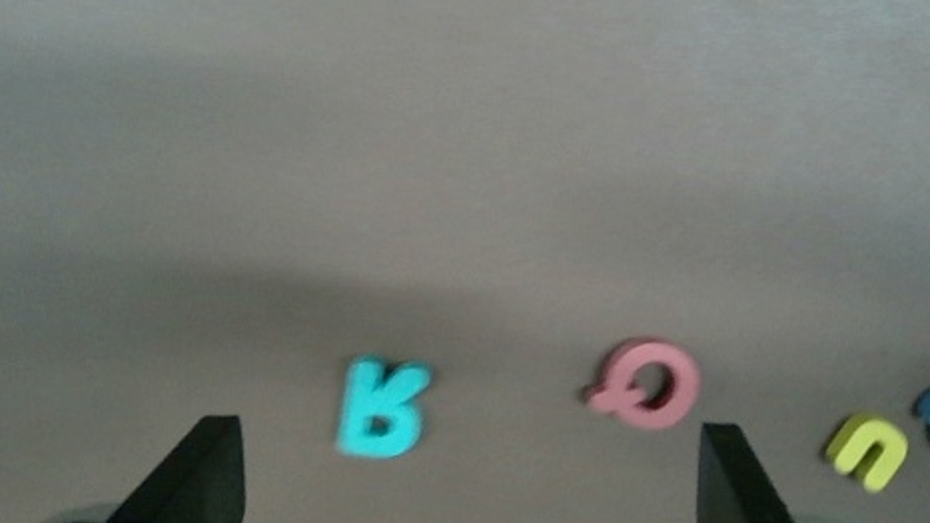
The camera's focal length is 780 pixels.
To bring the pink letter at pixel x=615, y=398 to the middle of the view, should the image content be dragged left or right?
left
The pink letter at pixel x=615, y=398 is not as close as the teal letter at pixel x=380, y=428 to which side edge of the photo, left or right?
left
